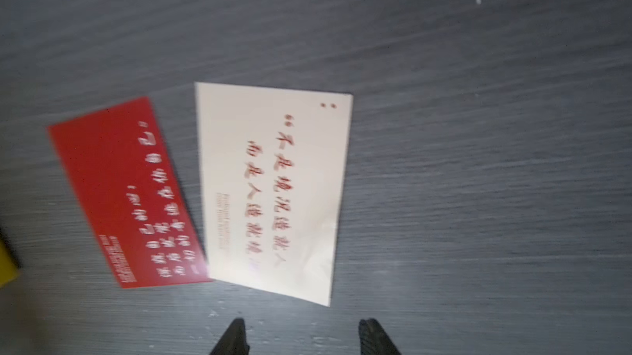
Is the red postcard at [111, 148] left or right of the gripper, and by how much? Measure in cm. Just the number. Use signs: + is left. +15.2
From the wrist camera's point of view, how high or low is the red postcard at [111, 148] relative to the gripper's aim? Measure in cm. Just the number. Use signs: + is up. +2.0
On which side, left or right, of the fingers is the plain cream postcard at [273, 134]? left
How far is the plain cream postcard at [273, 134] displaced vertically from the end effector's aim, in the end effector frame? Measure in cm. Just the number. Positive means up. +3.8
Tool tip moves 5 cm along its heading. Still short of the red postcard at [111, 148] afterwards? Write 1 for yes and 0 for no. 1
How far should I advance the hand so its fingertips are level with the plain cream postcard at [273, 134]? Measure in cm. Just the number. 10.0
